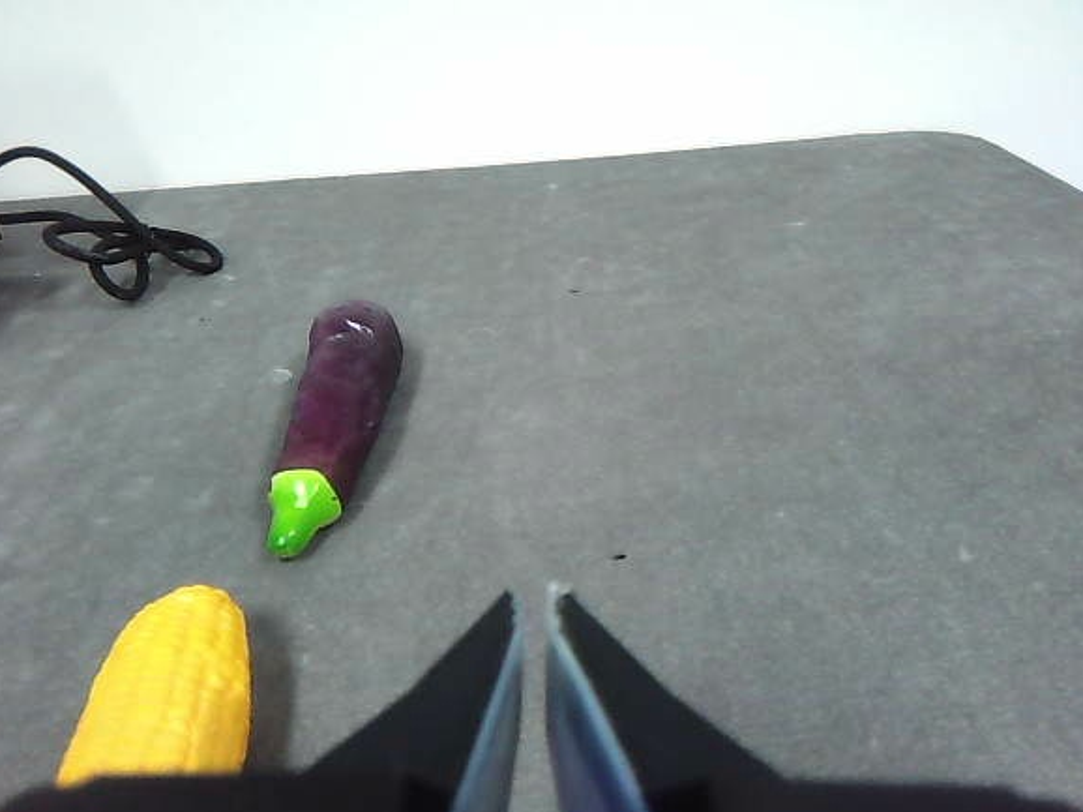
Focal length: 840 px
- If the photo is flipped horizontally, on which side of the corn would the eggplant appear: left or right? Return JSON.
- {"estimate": "left"}
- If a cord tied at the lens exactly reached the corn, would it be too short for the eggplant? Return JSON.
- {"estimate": "yes"}
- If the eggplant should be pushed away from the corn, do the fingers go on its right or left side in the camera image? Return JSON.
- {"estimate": "left"}
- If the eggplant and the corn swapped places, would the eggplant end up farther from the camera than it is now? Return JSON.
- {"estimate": "no"}
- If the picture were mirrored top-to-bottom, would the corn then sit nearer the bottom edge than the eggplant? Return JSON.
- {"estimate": "no"}
